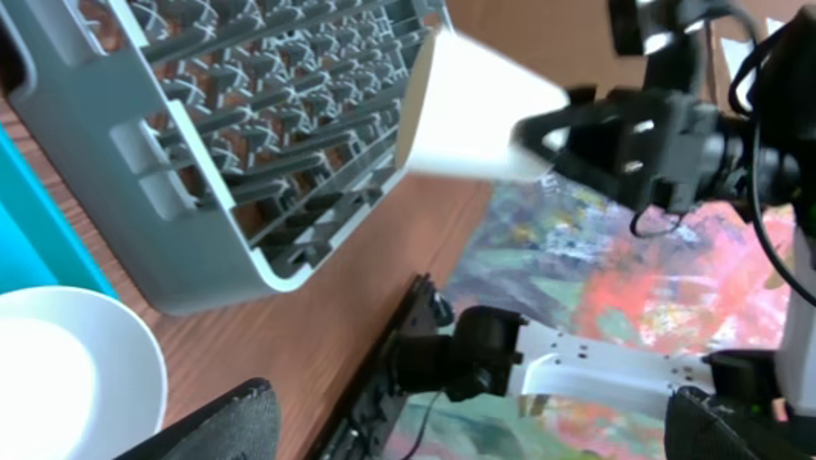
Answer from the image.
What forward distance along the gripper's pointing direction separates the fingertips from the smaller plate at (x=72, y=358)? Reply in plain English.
The smaller plate at (x=72, y=358) lies ahead of the gripper tips, along the gripper axis, by 15.1cm.
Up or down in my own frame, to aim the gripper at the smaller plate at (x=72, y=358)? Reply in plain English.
In the gripper's frame, pointing straight at the smaller plate at (x=72, y=358) requires the gripper to move down.
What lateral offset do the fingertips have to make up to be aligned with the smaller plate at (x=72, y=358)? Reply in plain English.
Seen from the wrist camera, the smaller plate at (x=72, y=358) is offset from the fingertips by 23.2cm left.
